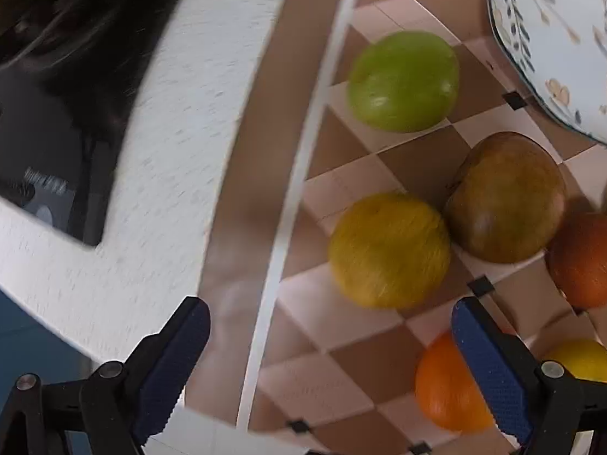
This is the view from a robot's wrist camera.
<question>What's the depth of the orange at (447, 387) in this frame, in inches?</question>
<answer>About 5.1in.</answer>
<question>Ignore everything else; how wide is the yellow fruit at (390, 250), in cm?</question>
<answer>About 5.4cm.</answer>
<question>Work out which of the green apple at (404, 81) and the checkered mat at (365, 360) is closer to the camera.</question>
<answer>The green apple.</answer>
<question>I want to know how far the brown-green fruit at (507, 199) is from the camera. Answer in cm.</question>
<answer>About 11.5cm.</answer>
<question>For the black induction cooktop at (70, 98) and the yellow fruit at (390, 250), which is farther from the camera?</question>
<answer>The black induction cooktop.</answer>
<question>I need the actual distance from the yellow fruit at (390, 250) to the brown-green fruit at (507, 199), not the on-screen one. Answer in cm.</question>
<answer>About 5.1cm.</answer>
